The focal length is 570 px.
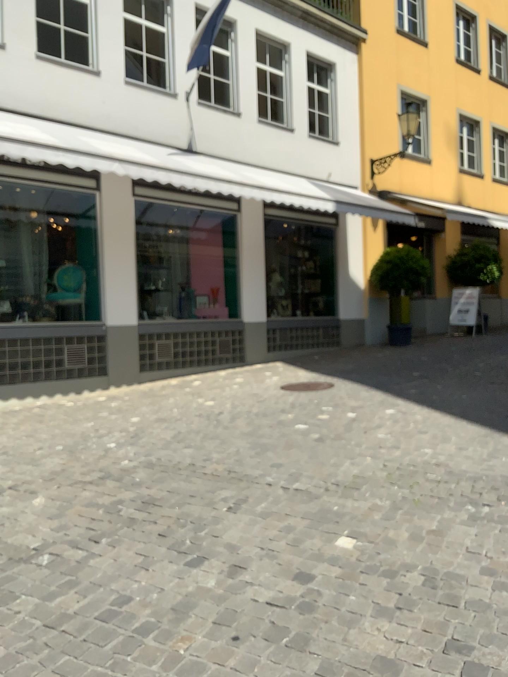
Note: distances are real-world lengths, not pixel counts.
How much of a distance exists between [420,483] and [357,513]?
0.71 m

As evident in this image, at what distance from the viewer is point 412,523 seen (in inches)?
126

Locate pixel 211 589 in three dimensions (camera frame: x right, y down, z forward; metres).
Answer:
(-0.19, 1.13, 2.54)

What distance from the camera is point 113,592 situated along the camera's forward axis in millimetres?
2535

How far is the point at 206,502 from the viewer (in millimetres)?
3566

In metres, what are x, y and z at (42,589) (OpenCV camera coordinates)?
(-0.96, 1.15, 2.57)

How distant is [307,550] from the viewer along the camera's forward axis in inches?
114

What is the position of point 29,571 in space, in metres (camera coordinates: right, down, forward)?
(-1.09, 1.14, 2.74)

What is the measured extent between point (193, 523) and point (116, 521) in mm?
458

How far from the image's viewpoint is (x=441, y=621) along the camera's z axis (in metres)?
2.28

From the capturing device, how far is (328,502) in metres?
3.53

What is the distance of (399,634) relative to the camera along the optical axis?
2.20m

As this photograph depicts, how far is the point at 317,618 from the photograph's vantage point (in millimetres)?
2312

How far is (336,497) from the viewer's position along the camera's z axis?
362 centimetres
